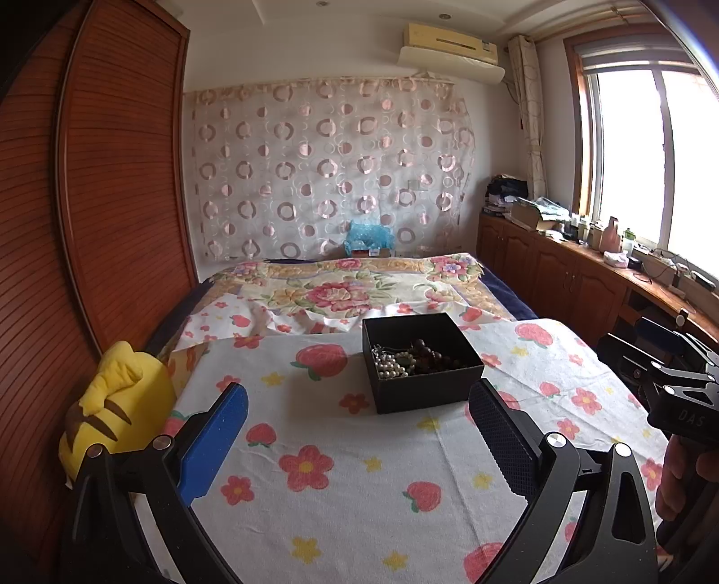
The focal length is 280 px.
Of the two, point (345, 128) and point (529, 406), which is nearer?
point (529, 406)

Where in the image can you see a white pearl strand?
(393, 368)

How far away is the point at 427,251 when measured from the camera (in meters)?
2.254

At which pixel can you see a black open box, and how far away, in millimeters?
(422,382), 289 millimeters

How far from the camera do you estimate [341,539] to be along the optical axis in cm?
17.3

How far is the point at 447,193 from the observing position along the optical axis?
2045 millimetres

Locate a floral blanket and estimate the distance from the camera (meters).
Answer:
[341, 292], 1.248 meters

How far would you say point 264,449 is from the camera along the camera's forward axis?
257 millimetres

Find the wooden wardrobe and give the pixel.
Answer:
[90, 224]

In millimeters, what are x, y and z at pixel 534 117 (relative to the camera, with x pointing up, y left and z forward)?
(1482, -1385, 1467)

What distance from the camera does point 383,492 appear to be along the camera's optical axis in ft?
0.713

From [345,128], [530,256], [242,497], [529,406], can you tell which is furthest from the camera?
[345,128]

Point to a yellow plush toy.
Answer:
(114, 404)

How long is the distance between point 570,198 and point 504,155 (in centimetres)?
75.7

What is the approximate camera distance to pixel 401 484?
224 mm

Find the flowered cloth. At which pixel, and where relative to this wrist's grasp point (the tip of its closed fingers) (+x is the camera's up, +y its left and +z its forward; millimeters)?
(324, 471), offset (-130, 35, 108)

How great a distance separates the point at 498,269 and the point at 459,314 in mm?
1342

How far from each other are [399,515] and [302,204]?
2107mm

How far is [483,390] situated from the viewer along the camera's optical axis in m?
0.097

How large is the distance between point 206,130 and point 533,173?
258.9 centimetres

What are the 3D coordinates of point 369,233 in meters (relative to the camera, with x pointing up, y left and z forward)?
(0.571, -0.078, 2.135)

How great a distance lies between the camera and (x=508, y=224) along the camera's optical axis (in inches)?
70.94

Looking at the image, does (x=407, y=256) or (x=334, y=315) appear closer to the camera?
(x=334, y=315)
